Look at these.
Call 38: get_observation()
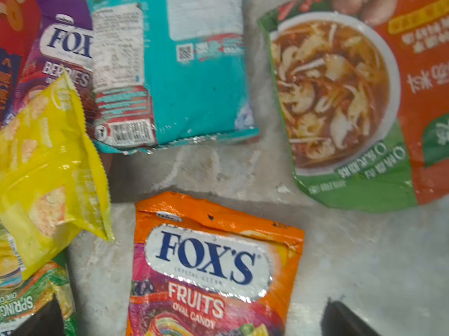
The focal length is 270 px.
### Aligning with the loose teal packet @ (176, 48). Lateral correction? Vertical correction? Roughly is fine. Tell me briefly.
Roughly 0 inches to the left and 3 inches up.

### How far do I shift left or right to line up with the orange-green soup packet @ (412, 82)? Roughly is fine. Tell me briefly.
About 5 inches to the right, I think.

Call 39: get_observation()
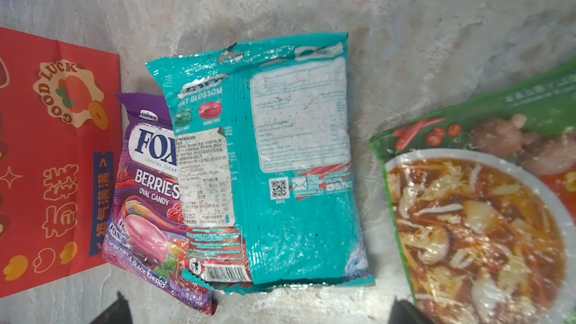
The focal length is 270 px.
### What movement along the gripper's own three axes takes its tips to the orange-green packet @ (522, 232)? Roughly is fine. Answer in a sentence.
The fingertips need to go 5 inches to the right, 0 inches up and 1 inch forward.

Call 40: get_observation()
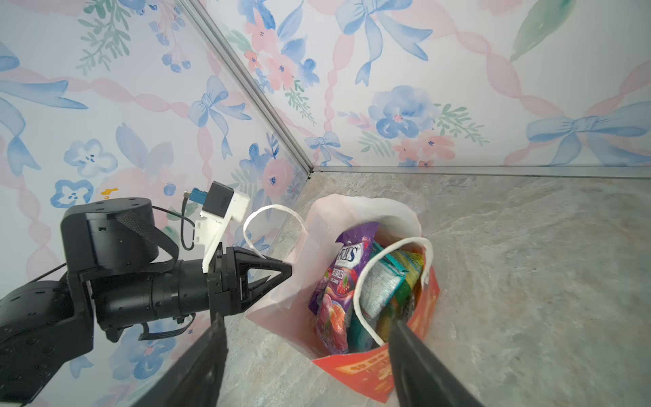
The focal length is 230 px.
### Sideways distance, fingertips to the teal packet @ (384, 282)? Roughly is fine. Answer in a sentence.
It comes to 4 inches to the right.

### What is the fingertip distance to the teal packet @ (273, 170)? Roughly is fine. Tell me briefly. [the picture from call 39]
Approximately 3 inches.

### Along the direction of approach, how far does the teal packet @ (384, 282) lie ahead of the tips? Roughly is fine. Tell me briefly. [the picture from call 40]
Close to 6 inches.

